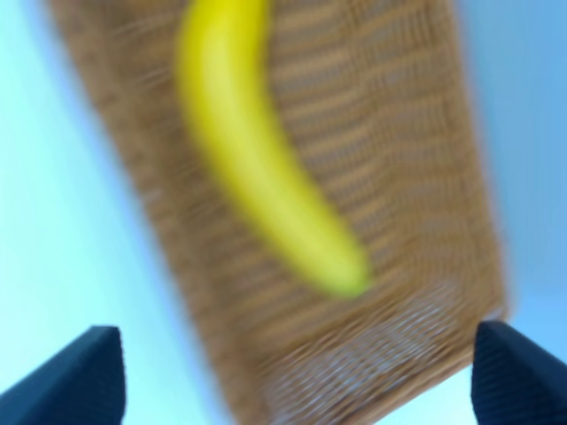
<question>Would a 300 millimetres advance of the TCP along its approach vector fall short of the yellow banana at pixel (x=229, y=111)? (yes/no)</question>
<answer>no</answer>
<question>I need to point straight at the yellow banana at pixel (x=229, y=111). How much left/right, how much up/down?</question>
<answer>left by 30 millimetres / up by 22 millimetres</answer>
